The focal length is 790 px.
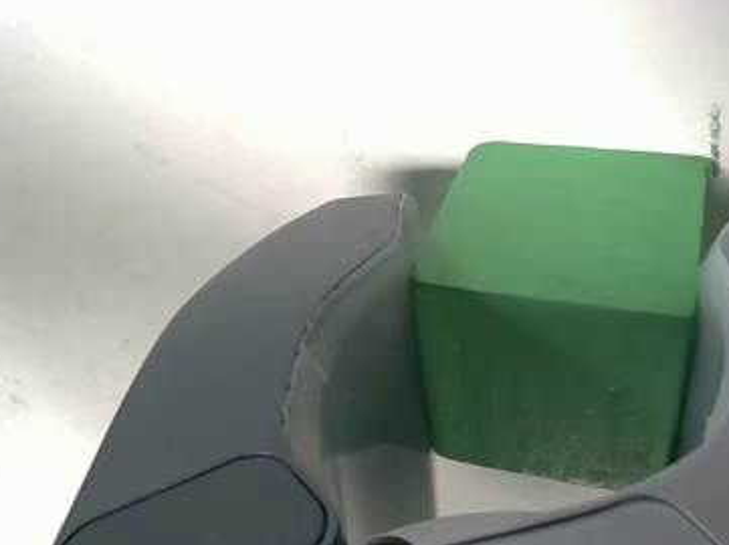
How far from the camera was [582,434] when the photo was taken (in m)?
0.113

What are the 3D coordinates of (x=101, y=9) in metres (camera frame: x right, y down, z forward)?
(-0.049, -0.050, 0.152)

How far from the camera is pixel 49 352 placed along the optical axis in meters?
0.241

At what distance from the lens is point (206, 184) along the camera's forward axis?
172mm

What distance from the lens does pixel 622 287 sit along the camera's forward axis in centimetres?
10.3

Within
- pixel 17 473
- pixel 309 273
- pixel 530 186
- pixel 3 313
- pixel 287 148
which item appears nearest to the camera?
pixel 309 273

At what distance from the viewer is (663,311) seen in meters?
0.099

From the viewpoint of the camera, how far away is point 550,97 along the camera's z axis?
12.9cm

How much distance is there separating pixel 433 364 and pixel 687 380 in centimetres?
3.6

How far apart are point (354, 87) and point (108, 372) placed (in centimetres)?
13.5

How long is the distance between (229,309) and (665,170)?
7.3cm

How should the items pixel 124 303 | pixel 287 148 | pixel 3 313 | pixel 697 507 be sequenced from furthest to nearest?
pixel 3 313 → pixel 124 303 → pixel 287 148 → pixel 697 507

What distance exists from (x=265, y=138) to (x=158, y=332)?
7.8 cm

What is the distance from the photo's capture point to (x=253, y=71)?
0.148 meters

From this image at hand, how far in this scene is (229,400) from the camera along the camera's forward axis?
0.083m

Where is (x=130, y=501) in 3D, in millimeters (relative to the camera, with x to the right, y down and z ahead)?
(-22, 21, 74)

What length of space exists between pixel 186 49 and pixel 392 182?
0.046 m

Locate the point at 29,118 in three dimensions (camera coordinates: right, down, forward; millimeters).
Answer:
(-74, -34, 178)

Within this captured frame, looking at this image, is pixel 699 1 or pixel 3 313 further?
pixel 3 313

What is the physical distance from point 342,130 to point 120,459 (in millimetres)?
86

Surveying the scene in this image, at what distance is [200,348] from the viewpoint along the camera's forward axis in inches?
3.58

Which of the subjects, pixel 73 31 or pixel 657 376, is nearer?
pixel 657 376
